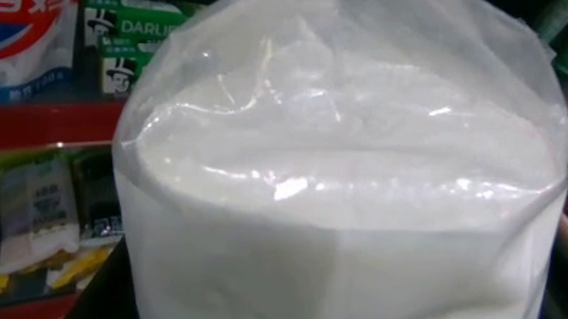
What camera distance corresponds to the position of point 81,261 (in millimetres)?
675

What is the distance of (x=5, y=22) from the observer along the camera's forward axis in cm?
34.3

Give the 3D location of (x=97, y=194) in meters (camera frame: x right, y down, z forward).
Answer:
(-0.279, 0.053, 0.707)

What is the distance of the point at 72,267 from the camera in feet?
2.218

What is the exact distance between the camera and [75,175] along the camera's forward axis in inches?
28.56

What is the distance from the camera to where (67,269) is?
0.677 metres

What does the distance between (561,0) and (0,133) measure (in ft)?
2.378

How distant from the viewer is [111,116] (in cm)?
41.8

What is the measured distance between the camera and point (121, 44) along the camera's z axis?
0.411 meters

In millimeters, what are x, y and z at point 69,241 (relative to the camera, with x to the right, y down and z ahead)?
(-302, 117, 664)

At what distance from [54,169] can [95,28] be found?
1.233ft

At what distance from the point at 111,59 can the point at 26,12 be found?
0.071 meters

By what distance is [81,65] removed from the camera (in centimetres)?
42.1

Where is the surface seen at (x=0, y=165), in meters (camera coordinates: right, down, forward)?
(-0.427, 0.010, 0.718)

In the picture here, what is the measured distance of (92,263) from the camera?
68.0cm

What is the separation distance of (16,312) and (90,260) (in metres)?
0.125

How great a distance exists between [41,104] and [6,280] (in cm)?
39.5
